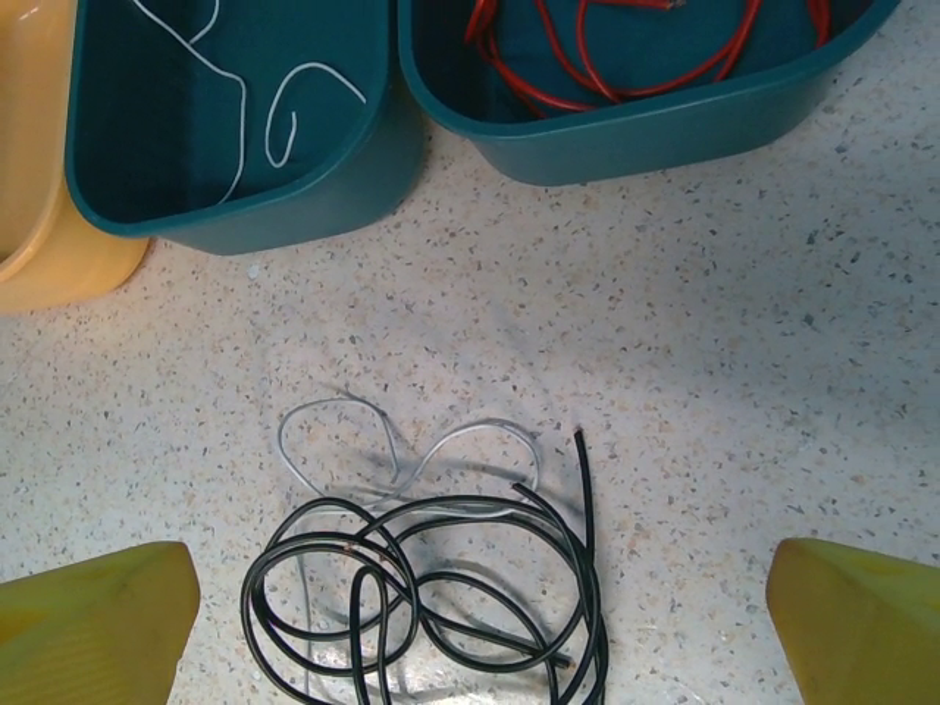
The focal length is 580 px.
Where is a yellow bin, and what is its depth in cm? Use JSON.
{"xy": [56, 260], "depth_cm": 27.2}
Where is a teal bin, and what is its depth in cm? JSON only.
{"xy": [154, 121], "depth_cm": 29.9}
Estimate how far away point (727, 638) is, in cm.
20.0
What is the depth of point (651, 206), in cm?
23.6
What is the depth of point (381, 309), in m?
0.268
